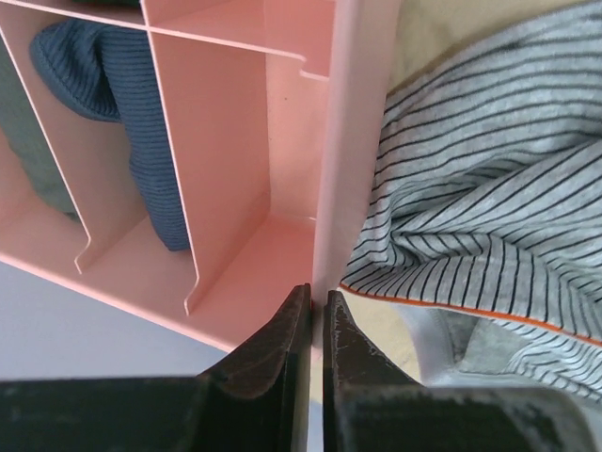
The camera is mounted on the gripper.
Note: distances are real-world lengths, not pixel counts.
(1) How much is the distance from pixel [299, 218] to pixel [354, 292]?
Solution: about 5.1 cm
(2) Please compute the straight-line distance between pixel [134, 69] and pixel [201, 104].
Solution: about 2.9 cm
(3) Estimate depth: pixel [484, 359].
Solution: about 21.9 cm
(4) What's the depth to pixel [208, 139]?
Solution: about 16.5 cm
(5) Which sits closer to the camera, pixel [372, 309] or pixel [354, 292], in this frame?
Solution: pixel [354, 292]
